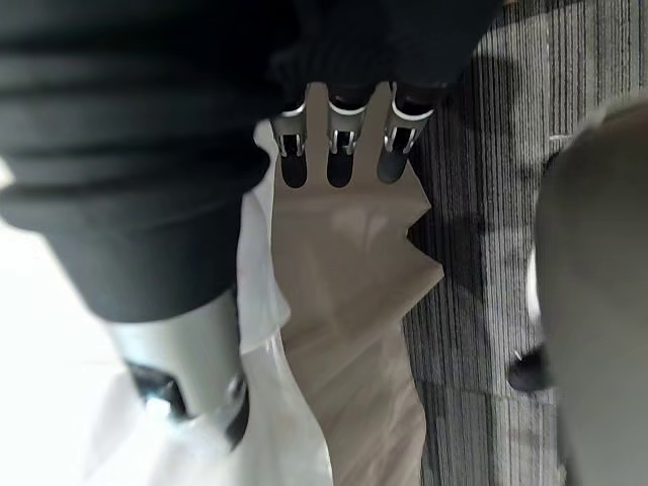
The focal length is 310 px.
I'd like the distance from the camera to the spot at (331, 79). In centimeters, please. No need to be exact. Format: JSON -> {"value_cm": 7}
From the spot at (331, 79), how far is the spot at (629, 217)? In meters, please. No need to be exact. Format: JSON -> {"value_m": 0.14}
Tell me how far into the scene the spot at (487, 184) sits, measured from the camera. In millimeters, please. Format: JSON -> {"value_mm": 611}
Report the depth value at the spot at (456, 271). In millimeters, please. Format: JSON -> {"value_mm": 686}
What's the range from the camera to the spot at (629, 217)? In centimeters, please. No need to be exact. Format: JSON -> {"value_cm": 13}
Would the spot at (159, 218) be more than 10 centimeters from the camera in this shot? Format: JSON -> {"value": false}
